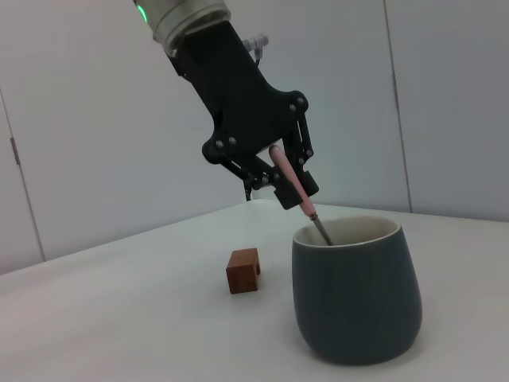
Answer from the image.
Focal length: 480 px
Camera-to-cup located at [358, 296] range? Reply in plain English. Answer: Looks like 13.4 inches.
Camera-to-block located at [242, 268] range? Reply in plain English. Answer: Looks like 21.2 inches.
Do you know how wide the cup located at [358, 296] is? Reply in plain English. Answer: Probably around 3.7 inches.
